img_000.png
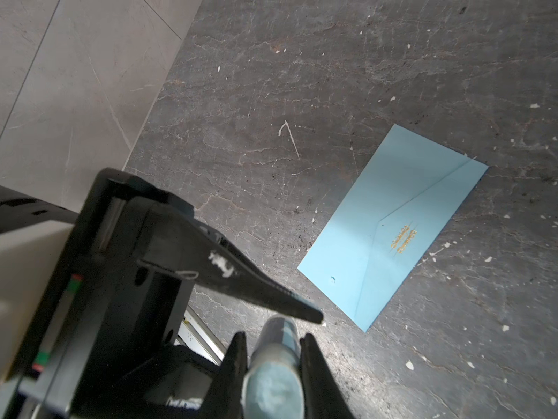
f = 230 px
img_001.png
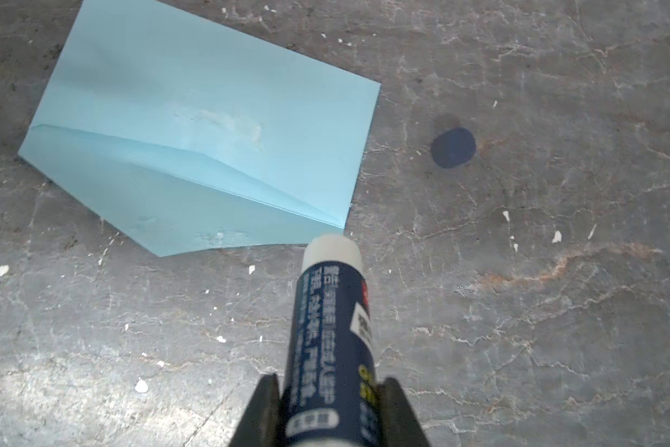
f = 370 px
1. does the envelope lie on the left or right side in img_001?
left
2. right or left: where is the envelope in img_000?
right
